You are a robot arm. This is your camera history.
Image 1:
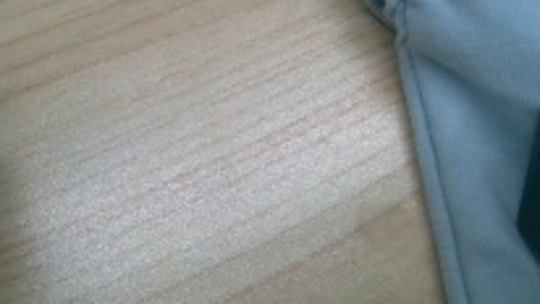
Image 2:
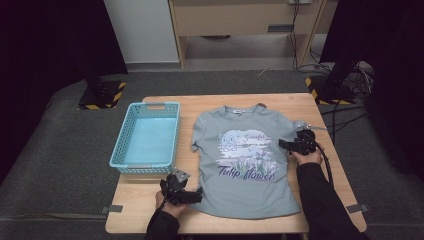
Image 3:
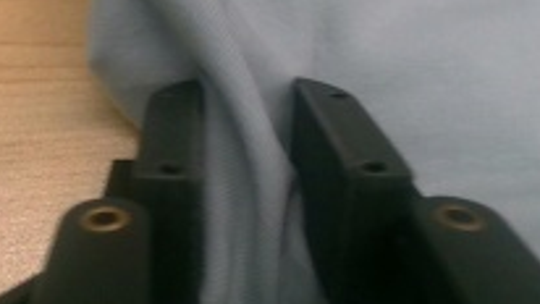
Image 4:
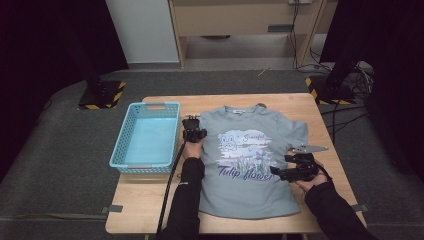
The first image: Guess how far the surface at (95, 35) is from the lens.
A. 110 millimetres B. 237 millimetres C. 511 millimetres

A

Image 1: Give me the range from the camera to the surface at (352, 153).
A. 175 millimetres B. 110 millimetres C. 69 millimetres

B

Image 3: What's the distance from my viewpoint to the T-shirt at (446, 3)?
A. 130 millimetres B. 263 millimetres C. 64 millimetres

A

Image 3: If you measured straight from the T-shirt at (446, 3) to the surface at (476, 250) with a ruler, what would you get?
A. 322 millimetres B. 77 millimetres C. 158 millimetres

B

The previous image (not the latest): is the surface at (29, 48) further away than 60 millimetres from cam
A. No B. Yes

B

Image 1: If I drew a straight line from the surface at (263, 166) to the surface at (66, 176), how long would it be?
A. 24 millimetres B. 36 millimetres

B

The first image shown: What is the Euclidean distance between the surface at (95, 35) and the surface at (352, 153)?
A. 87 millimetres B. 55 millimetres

B

